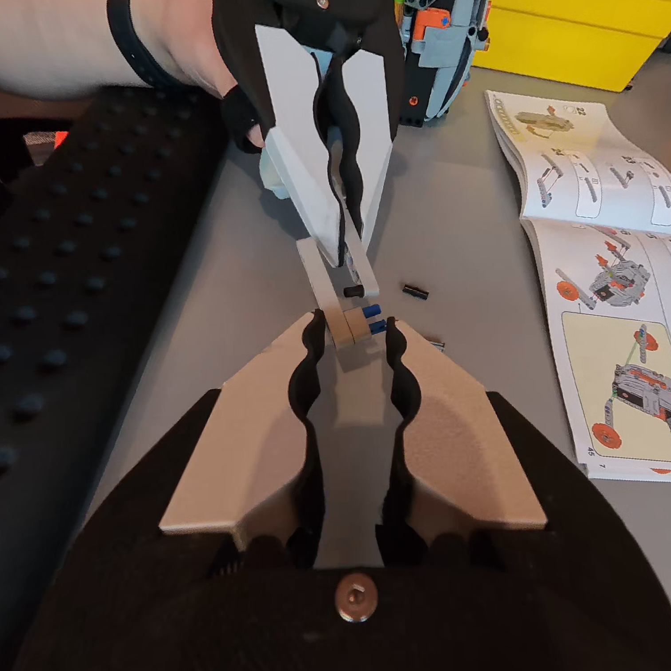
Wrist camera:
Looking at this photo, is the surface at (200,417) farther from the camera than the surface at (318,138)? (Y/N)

N.

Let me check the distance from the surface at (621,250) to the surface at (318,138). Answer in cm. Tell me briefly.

Best guess: 22.3 cm.

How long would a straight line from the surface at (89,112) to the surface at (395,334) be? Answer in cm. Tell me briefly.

It's about 28.6 cm.

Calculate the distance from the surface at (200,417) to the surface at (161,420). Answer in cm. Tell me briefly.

About 10.7 cm apart.

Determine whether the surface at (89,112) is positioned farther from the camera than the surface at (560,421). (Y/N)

Y.

